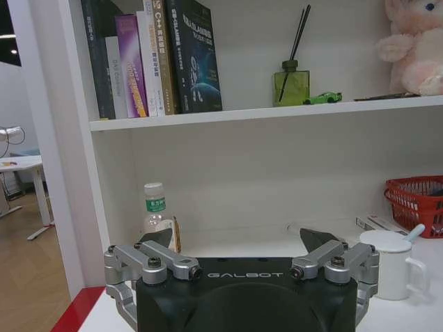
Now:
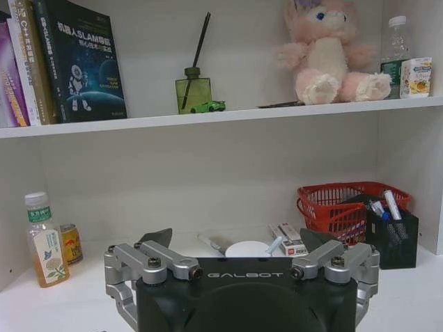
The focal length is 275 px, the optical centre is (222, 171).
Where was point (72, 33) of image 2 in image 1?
[190, 25]
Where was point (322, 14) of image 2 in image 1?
[432, 5]
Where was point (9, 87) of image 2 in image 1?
[132, 78]
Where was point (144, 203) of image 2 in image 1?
[231, 195]
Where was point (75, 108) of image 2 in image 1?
[194, 99]
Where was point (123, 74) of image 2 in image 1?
[219, 67]
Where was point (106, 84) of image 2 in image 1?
[209, 76]
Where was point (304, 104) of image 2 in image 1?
[418, 95]
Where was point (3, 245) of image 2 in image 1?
[117, 234]
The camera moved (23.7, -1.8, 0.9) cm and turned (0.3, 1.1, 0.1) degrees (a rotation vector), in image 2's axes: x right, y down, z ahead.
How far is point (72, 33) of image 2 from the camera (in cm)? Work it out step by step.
In image 1: (190, 25)
Lens distortion: small
Without the rotation = (190, 25) rotated by (-0.3, -1.1, -0.1) degrees = (184, 27)
Shift in x = 184 - 72 = 112 px
Pixels from centre = 184 - 222 = -38 px
Depth = (focal length * move right - pixels from centre * move ahead) / shift = (275 * 23.7 - (-38) * 0.9) / 112 = (6517.5 - (-34.2)) / 112 = 6551.7 / 112 = 58.5 cm
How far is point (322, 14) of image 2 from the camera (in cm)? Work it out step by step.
In image 1: (432, 5)
Lens distortion: small
Without the rotation = (432, 5) rotated by (-0.3, -1.1, -0.1) degrees = (423, 9)
Shift in x = 423 - 322 = 101 px
Pixels from centre = 423 - 222 = 201 px
Depth = (focal length * move right - pixels from centre * move ahead) / shift = (275 * 23.7 - 201 * 0.9) / 101 = (6517.5 - 180.9) / 101 = 6336.6 / 101 = 62.7 cm
